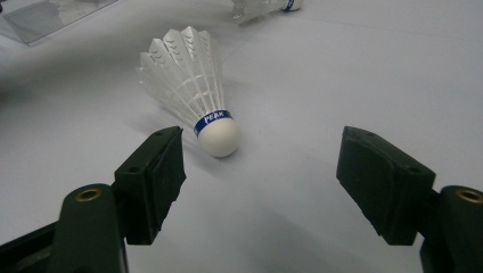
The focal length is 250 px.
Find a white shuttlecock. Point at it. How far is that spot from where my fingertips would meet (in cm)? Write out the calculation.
Where the fingertips would meet: at (260, 150), depth ≈ 11.2 cm
White shuttlecock: at (180, 69), depth ≈ 15.7 cm
Ahead = object depth - fingertip depth = 15.7 - 11.2 = 4.5 cm
Right of the fingertips ≈ -4.7 cm
Down from the fingertips ≈ -4.9 cm
Distance = √(ahead² + right² + down²) = √(4.5² + (-4.7)² + (-4.9)²) = 8.1 cm
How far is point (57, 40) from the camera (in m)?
0.309
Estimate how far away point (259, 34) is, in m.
0.260
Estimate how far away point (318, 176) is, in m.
0.141
